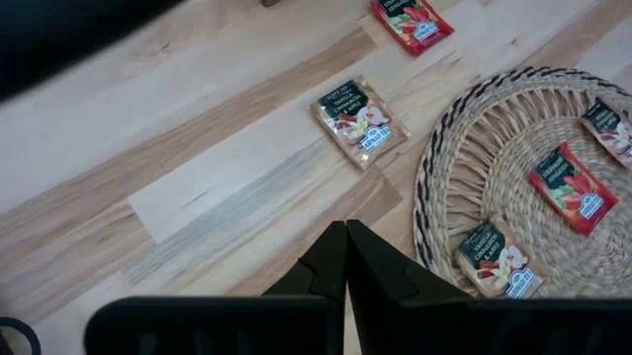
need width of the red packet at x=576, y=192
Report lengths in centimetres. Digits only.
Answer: 7.1
